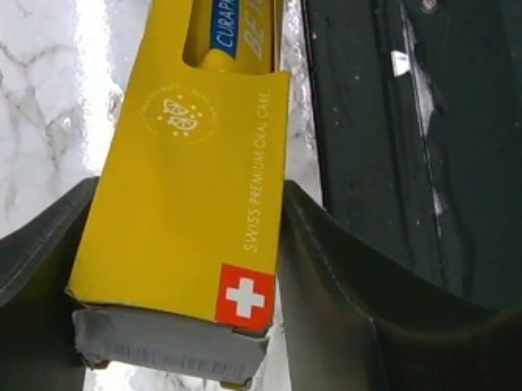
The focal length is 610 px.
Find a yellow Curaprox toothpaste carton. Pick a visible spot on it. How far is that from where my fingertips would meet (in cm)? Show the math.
Where the fingertips would meet: at (191, 193), depth ≈ 14.9 cm
Yellow Curaprox toothpaste carton: at (173, 276), depth ≈ 10.3 cm
Forward = object depth - fingertip depth = 10.3 - 14.9 = -4.6 cm
Right of the fingertips ≈ -0.1 cm
Down from the fingertips ≈ 0.8 cm
Straight-line distance = √(forward² + right² + down²) = √((-4.6)² + (-0.1)² + 0.8²) = 4.7 cm
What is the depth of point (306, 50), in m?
0.380
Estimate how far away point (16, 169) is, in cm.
36.1
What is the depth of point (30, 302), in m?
0.087
